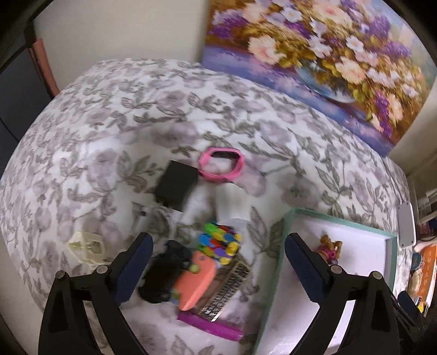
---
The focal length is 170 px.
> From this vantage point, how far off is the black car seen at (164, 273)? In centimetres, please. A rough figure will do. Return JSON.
{"value_cm": 14}
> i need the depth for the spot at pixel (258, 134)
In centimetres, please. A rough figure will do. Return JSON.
{"value_cm": 27}
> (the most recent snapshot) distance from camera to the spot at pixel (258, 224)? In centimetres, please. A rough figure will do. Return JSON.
{"value_cm": 21}
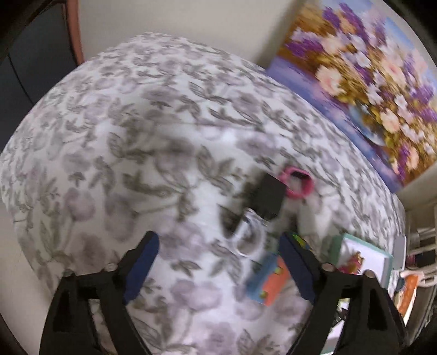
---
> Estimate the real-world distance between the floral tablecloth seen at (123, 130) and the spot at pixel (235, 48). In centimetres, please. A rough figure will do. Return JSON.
{"value_cm": 40}
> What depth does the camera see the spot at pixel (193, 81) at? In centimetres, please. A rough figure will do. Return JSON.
{"value_cm": 30}
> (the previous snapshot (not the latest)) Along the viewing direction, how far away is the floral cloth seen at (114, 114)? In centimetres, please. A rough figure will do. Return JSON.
{"value_cm": 27}
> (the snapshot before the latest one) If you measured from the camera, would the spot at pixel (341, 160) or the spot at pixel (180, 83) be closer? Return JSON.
{"value": "spot at pixel (341, 160)"}
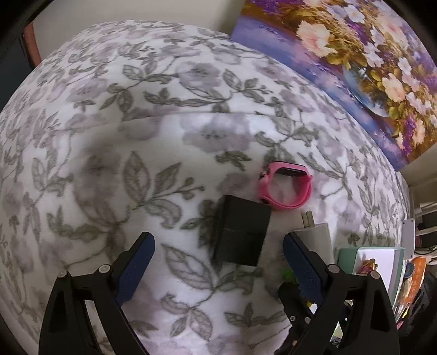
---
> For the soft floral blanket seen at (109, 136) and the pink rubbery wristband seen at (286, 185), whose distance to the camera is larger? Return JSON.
{"value": "pink rubbery wristband"}
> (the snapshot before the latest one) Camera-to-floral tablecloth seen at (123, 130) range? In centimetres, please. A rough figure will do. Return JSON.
{"value_cm": 23}
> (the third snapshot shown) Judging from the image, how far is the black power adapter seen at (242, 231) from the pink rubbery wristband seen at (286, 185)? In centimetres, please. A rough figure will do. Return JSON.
{"value_cm": 8}
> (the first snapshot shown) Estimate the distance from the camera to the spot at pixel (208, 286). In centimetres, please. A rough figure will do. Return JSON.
{"value_cm": 16}
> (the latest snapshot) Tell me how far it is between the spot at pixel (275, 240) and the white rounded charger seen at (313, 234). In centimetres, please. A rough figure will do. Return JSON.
{"value_cm": 4}
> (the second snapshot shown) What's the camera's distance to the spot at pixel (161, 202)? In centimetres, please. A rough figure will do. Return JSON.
{"value_cm": 21}
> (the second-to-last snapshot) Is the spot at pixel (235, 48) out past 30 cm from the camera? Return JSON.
{"value": true}
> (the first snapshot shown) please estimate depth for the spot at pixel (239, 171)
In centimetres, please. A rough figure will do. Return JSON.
{"value_cm": 22}
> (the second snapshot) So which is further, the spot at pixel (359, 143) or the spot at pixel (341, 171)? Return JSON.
{"value": "spot at pixel (359, 143)"}
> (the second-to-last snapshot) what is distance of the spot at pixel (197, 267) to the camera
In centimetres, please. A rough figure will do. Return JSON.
{"value_cm": 19}
